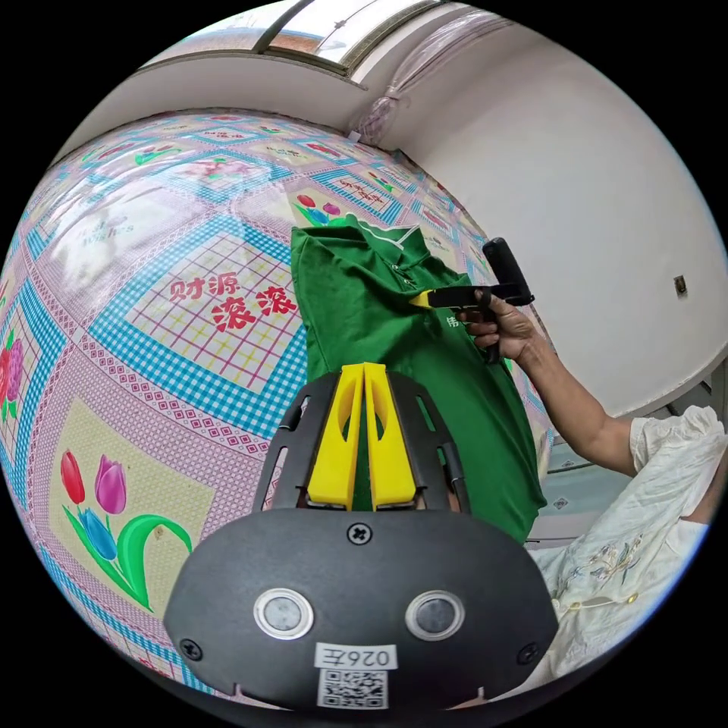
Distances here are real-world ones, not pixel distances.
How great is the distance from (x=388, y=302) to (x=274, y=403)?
252 millimetres

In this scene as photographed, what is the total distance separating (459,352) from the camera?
44.3cm

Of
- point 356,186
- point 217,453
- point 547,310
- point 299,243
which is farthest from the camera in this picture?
point 547,310

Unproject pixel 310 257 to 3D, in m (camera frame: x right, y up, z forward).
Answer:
(-0.089, 0.180, 0.304)

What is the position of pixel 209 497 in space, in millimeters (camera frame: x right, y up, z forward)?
(-146, -117, 147)

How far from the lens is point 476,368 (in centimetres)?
45.8

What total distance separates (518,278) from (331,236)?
1.085 ft

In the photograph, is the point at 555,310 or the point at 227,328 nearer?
the point at 227,328

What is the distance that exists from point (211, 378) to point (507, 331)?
392 millimetres

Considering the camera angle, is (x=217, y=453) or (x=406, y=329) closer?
(x=217, y=453)

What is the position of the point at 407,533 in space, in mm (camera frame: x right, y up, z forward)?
(11, -43, 46)

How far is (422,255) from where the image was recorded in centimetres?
49.5

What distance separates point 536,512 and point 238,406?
787mm

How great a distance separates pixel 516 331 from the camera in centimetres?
27.1

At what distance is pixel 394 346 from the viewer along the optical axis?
32.2 centimetres

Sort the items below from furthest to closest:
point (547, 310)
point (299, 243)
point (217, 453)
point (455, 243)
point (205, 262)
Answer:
point (547, 310), point (455, 243), point (299, 243), point (205, 262), point (217, 453)

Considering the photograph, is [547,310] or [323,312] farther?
[547,310]

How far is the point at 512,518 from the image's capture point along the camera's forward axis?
36.0cm

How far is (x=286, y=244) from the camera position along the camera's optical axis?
30.8 centimetres

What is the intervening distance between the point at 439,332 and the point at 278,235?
0.359m

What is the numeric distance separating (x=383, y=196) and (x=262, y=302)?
0.707 m

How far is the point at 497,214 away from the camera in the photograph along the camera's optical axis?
3.586ft

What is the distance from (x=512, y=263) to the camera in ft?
0.834
